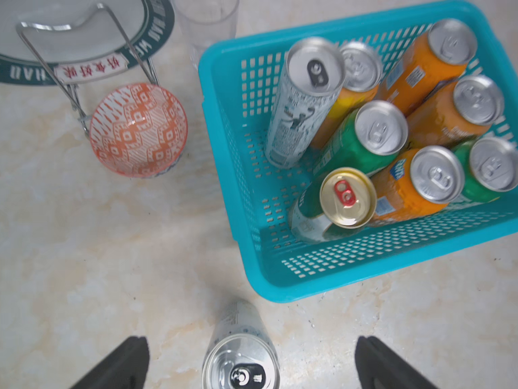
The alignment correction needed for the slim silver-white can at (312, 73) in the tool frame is 5.9 centimeters right and 10.1 centimeters up.
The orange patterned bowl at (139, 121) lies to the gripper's left.
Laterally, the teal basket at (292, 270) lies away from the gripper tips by 5.1 centimeters right.
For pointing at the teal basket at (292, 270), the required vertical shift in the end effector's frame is down.
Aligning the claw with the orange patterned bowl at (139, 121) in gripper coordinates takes 14.7 centimeters left and 5.3 centimeters up.
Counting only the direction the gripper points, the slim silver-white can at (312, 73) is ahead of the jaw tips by 16.5 centimeters.
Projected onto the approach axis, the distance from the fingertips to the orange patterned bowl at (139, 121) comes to 27.4 centimeters.
